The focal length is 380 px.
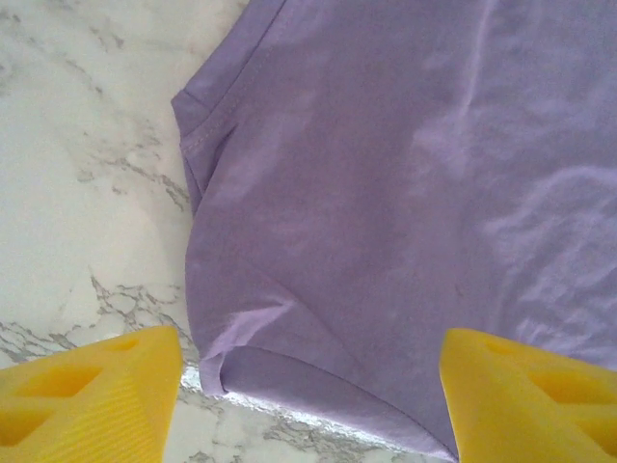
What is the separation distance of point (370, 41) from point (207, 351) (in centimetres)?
16.7

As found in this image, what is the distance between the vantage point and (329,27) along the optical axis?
0.600ft

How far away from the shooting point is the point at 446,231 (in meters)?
0.202

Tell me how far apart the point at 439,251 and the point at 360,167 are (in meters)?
0.063

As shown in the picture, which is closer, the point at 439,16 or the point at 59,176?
the point at 59,176

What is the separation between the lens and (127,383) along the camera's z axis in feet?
0.230

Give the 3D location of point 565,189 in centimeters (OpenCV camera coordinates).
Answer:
(14.8, -2.3, 21.4)

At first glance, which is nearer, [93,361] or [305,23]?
[93,361]

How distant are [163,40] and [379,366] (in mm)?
191

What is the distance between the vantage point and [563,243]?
0.216 metres

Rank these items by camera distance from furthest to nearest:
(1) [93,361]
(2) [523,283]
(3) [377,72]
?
1. (2) [523,283]
2. (3) [377,72]
3. (1) [93,361]

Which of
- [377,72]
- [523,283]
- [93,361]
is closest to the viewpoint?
[93,361]

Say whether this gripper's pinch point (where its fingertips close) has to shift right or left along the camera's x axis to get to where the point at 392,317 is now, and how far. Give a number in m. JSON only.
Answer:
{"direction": "right", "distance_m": 0.045}

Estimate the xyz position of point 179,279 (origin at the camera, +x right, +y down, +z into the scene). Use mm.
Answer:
(-61, 24, 180)

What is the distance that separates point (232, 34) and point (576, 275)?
23.0 centimetres

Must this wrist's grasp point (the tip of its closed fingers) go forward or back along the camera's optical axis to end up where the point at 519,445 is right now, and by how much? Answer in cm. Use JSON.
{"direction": "back", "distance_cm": 3.3}

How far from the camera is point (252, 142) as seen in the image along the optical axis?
0.593 feet

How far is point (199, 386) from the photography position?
0.186 m

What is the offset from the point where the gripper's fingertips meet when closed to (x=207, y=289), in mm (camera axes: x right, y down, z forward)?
(-47, -2, 78)

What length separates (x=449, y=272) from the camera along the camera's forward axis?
8.04 inches

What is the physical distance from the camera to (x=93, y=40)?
16.5 cm

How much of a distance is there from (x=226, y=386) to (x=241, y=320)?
0.107ft

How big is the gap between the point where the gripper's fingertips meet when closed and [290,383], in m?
0.098

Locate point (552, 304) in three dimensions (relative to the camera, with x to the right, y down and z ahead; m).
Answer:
(0.143, 0.043, 0.218)

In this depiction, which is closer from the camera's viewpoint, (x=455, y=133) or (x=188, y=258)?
(x=188, y=258)

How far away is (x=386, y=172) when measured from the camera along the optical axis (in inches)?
7.62

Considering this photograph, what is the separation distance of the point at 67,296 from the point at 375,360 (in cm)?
15.4
